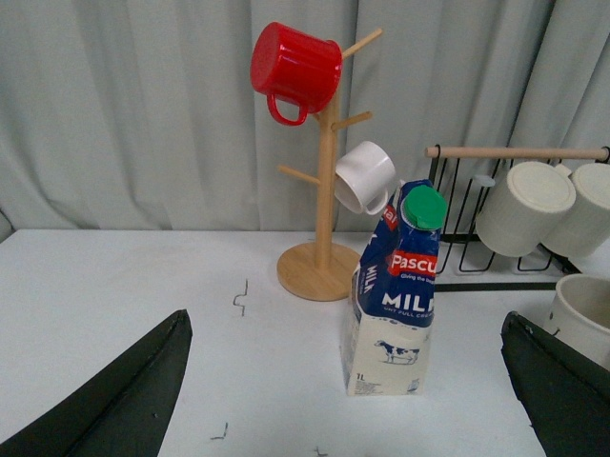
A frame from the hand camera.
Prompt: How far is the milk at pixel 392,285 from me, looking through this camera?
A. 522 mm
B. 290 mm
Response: B

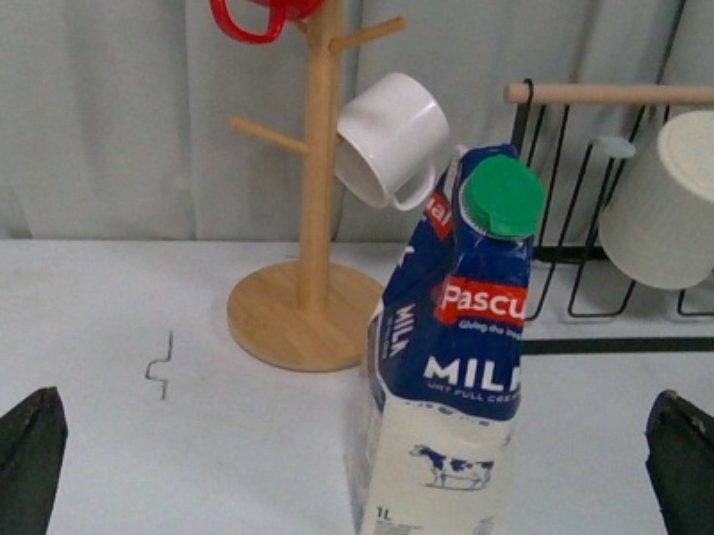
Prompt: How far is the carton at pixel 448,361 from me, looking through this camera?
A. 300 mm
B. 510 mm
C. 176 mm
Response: A

